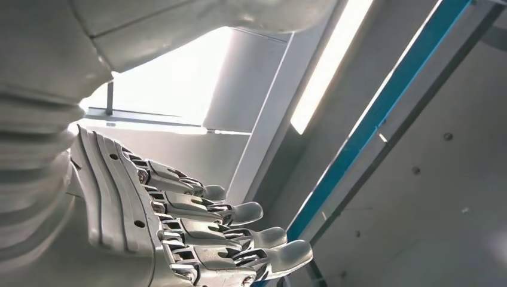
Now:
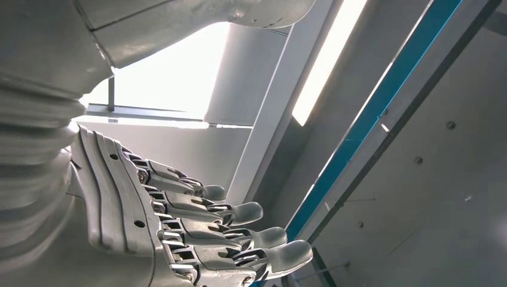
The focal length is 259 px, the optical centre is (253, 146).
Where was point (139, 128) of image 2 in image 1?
[137, 133]
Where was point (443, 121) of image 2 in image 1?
[440, 132]
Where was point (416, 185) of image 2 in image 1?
[413, 196]
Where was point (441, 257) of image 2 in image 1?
[438, 268]
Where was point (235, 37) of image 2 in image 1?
[235, 44]
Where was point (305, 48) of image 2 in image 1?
[304, 56]
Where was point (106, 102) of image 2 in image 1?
[105, 106]
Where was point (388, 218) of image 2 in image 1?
[385, 228]
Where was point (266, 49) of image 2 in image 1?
[266, 57]
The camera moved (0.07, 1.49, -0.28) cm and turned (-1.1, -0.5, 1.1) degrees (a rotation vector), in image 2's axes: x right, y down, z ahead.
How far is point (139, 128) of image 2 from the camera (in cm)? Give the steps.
In image 1: (137, 133)
Lens distortion: small
Corrected for the turn = (137, 133) rotated by (1.1, 0.5, -1.1) degrees = (139, 130)
Disparity in y = 130 - 128 = 2 px, too small to triangulate
Depth ≈ 225.6 cm
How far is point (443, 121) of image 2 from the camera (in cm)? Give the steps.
In image 1: (440, 132)
Lens distortion: small
Corrected for the turn = (440, 132) rotated by (1.1, 0.5, -1.1) degrees = (443, 123)
Disparity in y = 123 - 121 = 2 px, too small to triangulate
Depth ≈ 141.5 cm
